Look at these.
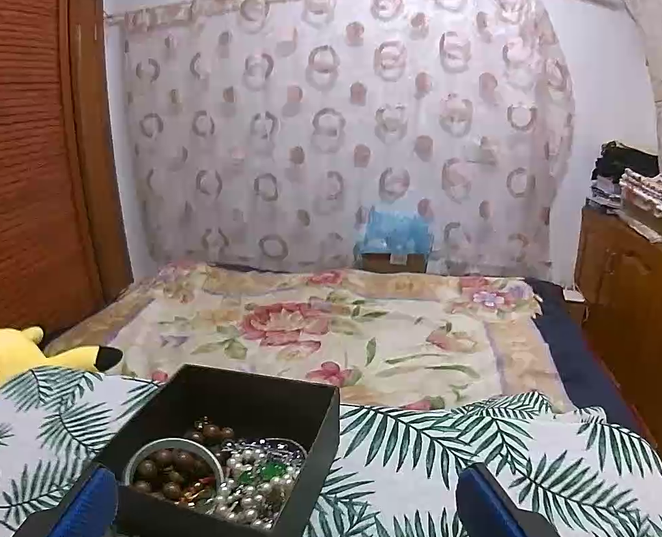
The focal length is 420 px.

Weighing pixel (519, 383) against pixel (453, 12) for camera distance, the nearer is pixel (519, 383).
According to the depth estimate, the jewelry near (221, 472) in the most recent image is 0.25 metres from the camera.
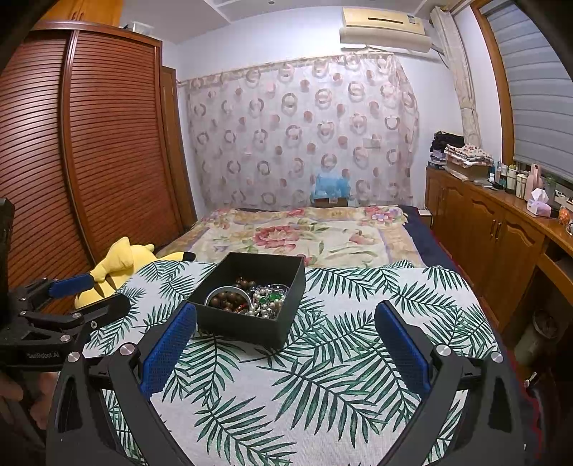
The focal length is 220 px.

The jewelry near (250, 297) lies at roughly 0.32 metres from the camera.
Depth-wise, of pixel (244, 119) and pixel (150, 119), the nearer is pixel (150, 119).
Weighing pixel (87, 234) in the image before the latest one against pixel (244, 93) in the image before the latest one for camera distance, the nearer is pixel (87, 234) in the image before the latest one.
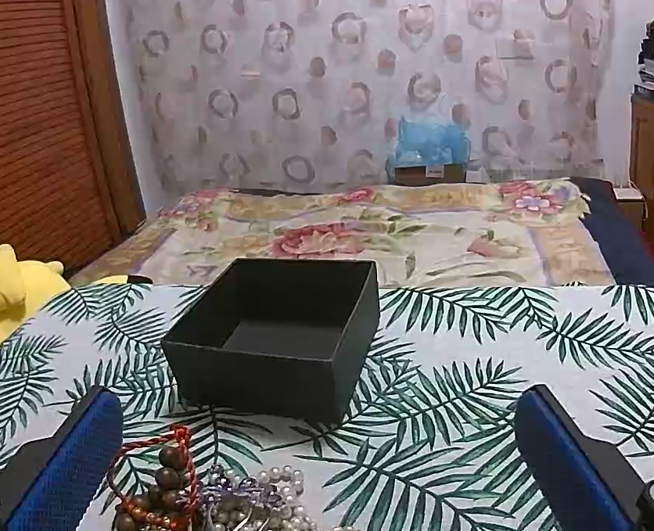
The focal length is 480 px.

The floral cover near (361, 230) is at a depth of 1.34 metres.
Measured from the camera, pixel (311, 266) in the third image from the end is 2.23 metres away.
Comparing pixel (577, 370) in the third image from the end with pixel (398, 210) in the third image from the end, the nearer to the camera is pixel (577, 370) in the third image from the end.
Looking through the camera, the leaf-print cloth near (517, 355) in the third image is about 0.34 metres away.
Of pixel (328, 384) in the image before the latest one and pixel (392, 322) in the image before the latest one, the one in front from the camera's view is pixel (392, 322) in the image before the latest one.
